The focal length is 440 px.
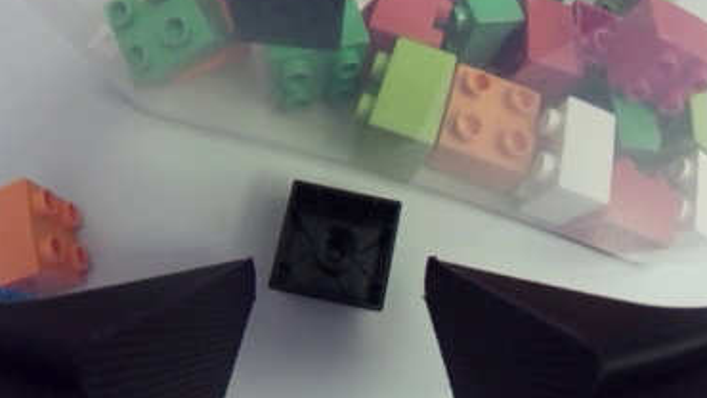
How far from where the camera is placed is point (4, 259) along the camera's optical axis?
10.1 centimetres

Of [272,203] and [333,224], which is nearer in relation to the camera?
[333,224]

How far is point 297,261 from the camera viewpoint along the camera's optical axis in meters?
0.12

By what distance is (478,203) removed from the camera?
0.465 feet

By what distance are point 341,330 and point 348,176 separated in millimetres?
51

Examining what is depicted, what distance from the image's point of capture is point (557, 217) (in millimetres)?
126

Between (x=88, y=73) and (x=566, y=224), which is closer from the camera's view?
(x=566, y=224)

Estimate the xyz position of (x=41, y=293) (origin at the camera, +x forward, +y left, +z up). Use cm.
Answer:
(12.0, 10.7, -3.6)

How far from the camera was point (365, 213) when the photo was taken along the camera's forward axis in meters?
0.12

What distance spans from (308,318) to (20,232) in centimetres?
9.6

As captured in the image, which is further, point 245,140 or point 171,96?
point 245,140

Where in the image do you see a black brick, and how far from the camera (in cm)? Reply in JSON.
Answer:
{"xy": [333, 234], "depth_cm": 12.0}

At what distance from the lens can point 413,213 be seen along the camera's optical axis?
14.6 cm

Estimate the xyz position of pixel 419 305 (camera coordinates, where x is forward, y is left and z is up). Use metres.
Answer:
(0.139, -0.021, -0.035)

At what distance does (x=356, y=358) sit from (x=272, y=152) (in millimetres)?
75

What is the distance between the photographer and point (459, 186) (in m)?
0.13

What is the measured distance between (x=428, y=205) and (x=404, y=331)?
4.3cm

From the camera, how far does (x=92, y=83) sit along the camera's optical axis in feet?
0.50
